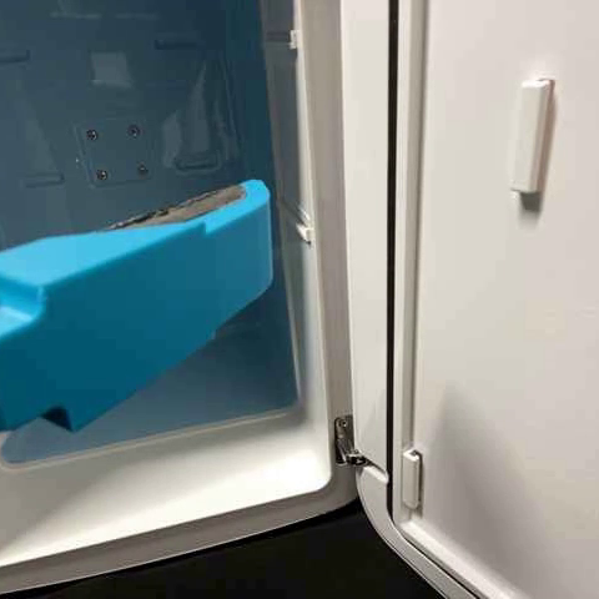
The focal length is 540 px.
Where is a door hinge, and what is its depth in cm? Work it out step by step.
Location: (348, 456)
Endpoints: (336, 418), (353, 465)
Size in pixels = sqrt((353 - 336)**2 + (465 - 418)**2) = 50 px
True size ~ 2.8 cm
Depth = focal length * true size / size in pixels = 540 * 2.8 / 50 = 30.2 cm
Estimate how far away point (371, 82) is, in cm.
21.8
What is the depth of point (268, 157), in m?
0.340
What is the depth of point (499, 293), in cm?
20.5
